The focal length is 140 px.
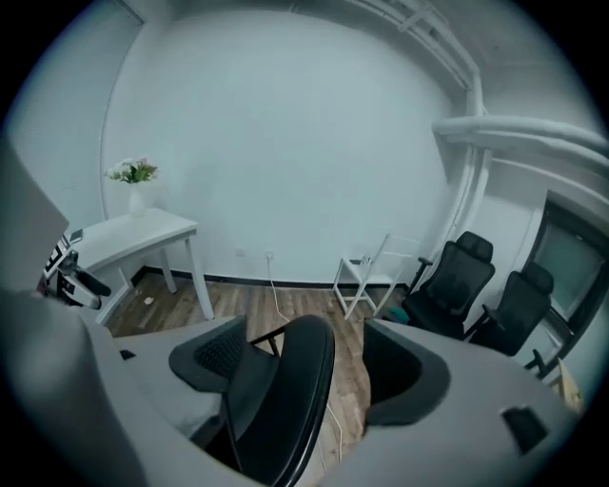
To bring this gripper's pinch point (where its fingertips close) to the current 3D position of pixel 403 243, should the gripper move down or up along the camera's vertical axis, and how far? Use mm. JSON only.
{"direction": "up", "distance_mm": 83}

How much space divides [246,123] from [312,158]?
1.807 feet

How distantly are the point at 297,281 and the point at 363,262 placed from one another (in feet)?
2.282

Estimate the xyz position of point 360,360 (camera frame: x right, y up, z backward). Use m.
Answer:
(0.422, -0.858, -0.894)

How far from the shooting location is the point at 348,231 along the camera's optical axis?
132.1cm

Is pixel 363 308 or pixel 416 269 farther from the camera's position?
pixel 416 269

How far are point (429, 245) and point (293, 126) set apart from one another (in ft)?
7.095

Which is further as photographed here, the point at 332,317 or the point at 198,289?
the point at 332,317

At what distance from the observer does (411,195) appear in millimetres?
1260

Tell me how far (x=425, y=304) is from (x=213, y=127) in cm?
207.4

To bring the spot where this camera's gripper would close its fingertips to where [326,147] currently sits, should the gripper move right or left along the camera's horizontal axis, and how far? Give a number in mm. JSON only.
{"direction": "right", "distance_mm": 174}

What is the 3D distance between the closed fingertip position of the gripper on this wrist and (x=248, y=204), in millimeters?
1121

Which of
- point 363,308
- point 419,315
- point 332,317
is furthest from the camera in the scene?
point 363,308

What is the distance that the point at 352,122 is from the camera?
0.890 metres

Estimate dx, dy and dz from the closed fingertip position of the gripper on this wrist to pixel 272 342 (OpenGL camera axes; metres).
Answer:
(-0.124, -0.332, -0.407)

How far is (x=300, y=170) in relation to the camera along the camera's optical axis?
1014 mm

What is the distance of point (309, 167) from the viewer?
3.329ft

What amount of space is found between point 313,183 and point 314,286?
1.055 m

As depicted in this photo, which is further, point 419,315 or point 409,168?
point 409,168

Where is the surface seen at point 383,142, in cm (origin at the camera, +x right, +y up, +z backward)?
(67.6, 92.0, -98.9)

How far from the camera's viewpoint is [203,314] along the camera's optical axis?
961 millimetres

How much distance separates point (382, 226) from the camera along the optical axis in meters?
1.363

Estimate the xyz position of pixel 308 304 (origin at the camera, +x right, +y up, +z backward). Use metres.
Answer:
(0.036, -0.552, -1.336)

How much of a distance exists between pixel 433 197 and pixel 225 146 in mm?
2163

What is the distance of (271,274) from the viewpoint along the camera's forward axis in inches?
54.68

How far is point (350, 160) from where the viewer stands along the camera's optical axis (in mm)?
1031

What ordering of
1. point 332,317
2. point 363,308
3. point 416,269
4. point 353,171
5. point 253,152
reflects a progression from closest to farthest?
point 253,152 < point 353,171 < point 332,317 < point 363,308 < point 416,269
